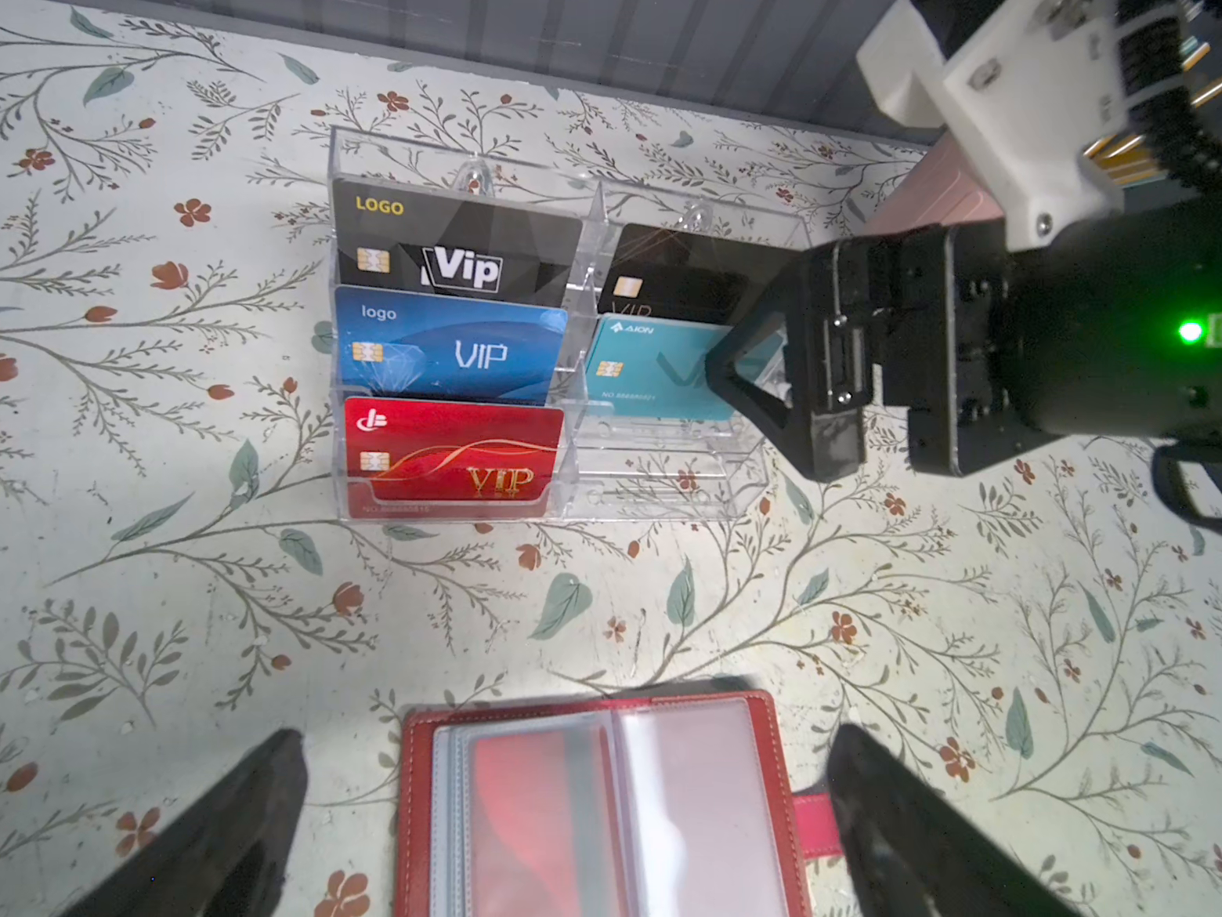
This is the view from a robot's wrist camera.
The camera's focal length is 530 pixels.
[request] In a Cartesian frame with y pointing up over the image, would subtracting the y of the red VIP card located at (471,452) from the y of the black VIP card located at (419,241) give a negative or positive number?
[reply] Positive
[request] If you kept only the pixel columns with index below width / 2, would the black VIP card located at (419,241) still be visible?
[reply] Yes
[request] Which edge should a side-to-side scan start from, left or right, if the teal credit card located at (644,374) is meant to come after the blue card located at (419,345)?
[reply] Left
[request] For someone opposite the camera, to bring the teal credit card located at (644,374) closer to the blue card located at (419,345), should I say move it to your left or right?
[reply] Right
